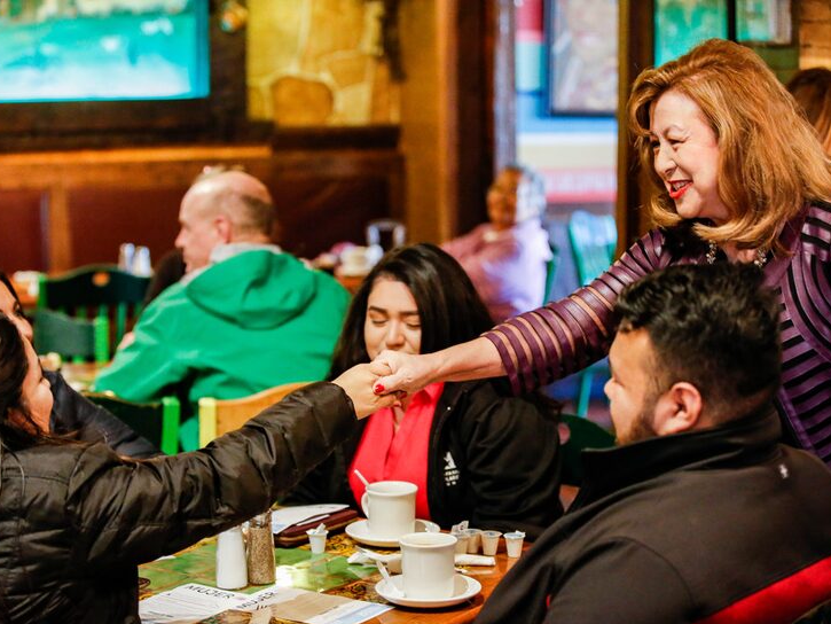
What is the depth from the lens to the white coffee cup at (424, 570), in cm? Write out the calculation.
Edges: (427, 532), (427, 601)
Real span across the line of sight ≈ 11.6 cm
Span in the image = 601 − 532 = 69 px
Focal length ≈ 1220 px
Distance from the camera = focal length × real span ÷ span in the image = 1220 × 11.6 ÷ 69 = 205.1 cm
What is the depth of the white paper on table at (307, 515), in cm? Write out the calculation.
Edges: (272, 531), (348, 505)
Real span across the line of sight ≈ 17.2 cm
Span in the image = √((348 − 272)² + (531 − 505)²) = 80 px
Distance from the camera = focal length × real span ÷ span in the image = 1220 × 17.2 ÷ 80 = 262.3 cm
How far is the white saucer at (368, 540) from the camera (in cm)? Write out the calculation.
Edges: (344, 529), (440, 531)
Real span across the line of sight ≈ 19.3 cm
Span in the image = √((440 − 344)² + (531 − 529)²) = 96 px
Distance from the camera = focal length × real span ÷ span in the image = 1220 × 19.3 ÷ 96 = 245.3 cm
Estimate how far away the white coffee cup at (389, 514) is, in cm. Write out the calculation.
Edges: (389, 480), (389, 540)
Real span across the line of sight ≈ 11.8 cm
Span in the image = 540 − 480 = 60 px
Distance from the camera = focal length × real span ÷ span in the image = 1220 × 11.8 ÷ 60 = 239.9 cm
